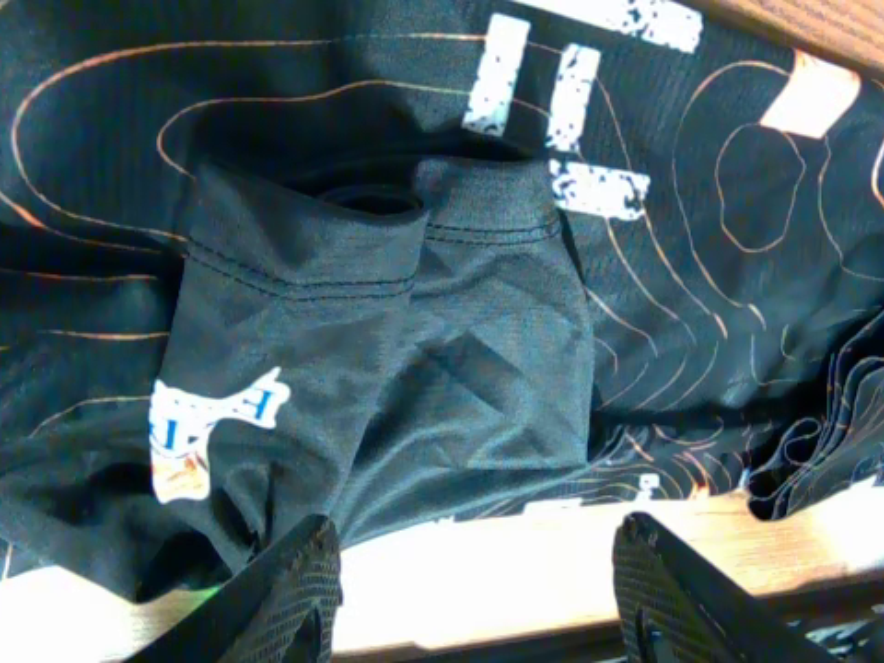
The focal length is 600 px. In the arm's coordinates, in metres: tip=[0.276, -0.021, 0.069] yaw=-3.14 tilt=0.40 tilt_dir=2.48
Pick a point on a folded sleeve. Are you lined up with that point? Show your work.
Folded sleeve: pixel (383, 314)
Spot straight below the gripper: (394, 324)
Error right in the picture ≈ -0.002 m
Error up in the picture ≈ 0.004 m
Picture right, in the arm's axes = (cos(yaw), sin(yaw)) = (cos(-3.14), sin(-3.14)) = (-1.000, -0.002)
Picture up, in the arm's axes = (-sin(yaw), cos(yaw)) = (0.002, -1.000)
Move = error right × picture right + error up × picture up = -0.002 × (-1.000, -0.002) + 0.004 × (0.002, -1.000) = (0.002, -0.004) m
Goal = tip + move = (0.276, -0.021) + (0.002, -0.004) = (0.278, -0.025) m
Length of the move = √(0.002² + (-0.004)²) = 0.004 m
Lined up (within 0.02 m)? 0.004 < 0.02, so yes
